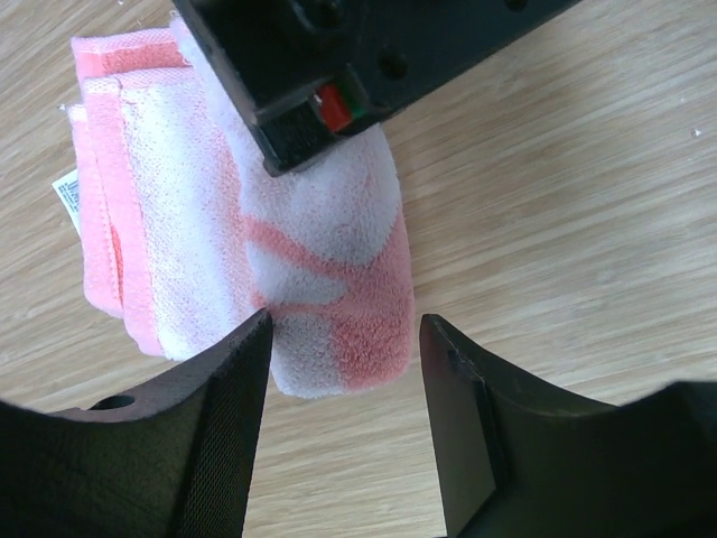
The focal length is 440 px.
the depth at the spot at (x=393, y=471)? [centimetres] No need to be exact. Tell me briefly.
Approximately 22 centimeters.
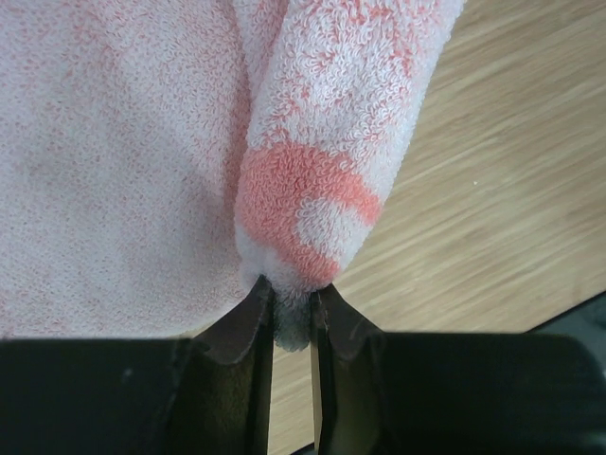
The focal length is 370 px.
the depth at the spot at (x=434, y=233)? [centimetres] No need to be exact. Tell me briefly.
Approximately 19 centimeters.
